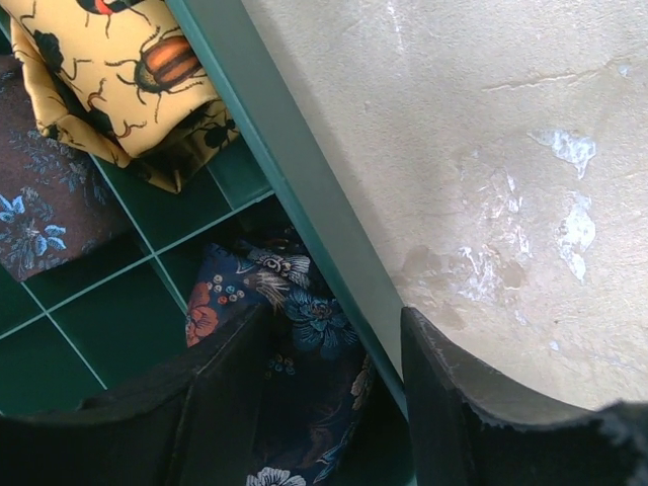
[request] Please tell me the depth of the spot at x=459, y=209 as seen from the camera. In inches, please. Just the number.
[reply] 7.7
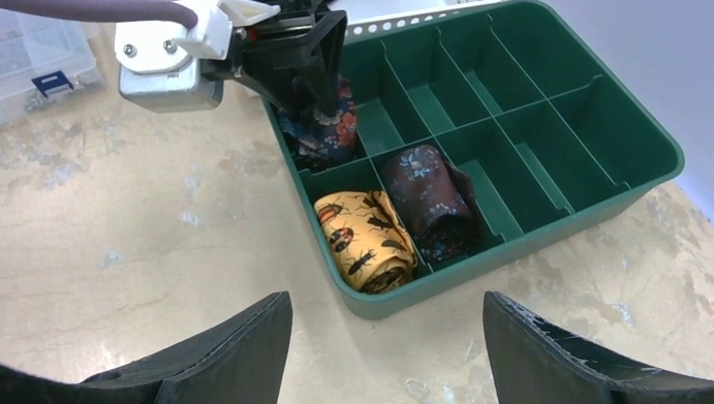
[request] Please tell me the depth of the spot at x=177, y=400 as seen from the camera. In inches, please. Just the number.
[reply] 2.8
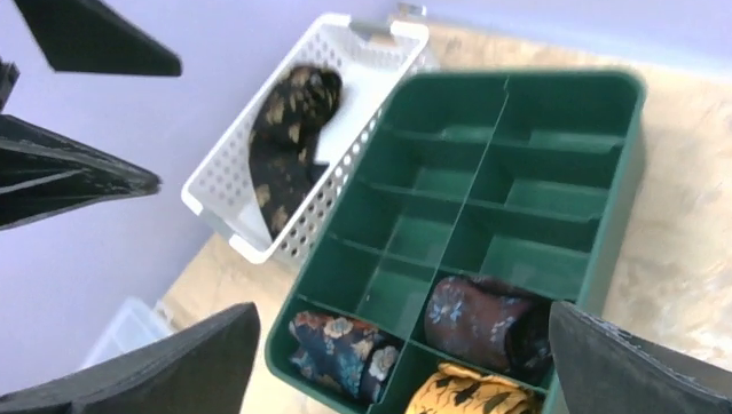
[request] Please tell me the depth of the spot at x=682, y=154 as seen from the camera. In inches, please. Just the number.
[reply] 15.2
